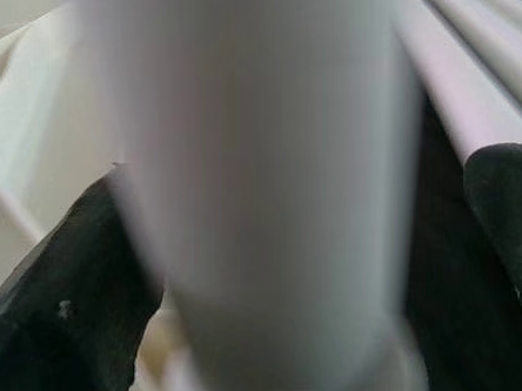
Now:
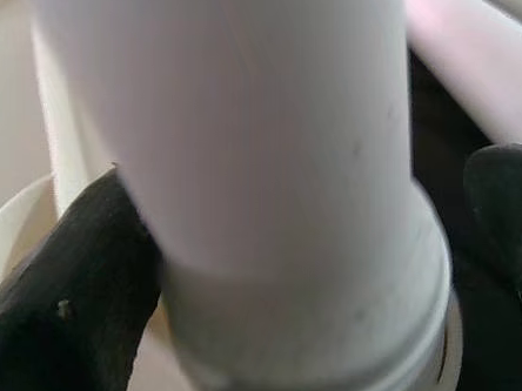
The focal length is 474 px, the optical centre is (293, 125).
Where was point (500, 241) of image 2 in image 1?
on the gripper
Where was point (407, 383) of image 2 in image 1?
out of view
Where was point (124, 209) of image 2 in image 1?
on the gripper
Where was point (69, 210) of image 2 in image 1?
on the gripper
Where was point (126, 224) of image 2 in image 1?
on the gripper
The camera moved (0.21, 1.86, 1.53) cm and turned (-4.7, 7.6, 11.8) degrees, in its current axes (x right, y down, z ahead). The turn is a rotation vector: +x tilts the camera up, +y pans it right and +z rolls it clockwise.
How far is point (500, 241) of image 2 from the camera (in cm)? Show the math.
In image 1: it moves with the camera, so can't triangulate
Depth by eye ≈ 8.3 cm
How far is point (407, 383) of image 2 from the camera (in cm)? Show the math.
In image 1: out of view, so can't triangulate
Depth by eye ≈ 7.3 cm
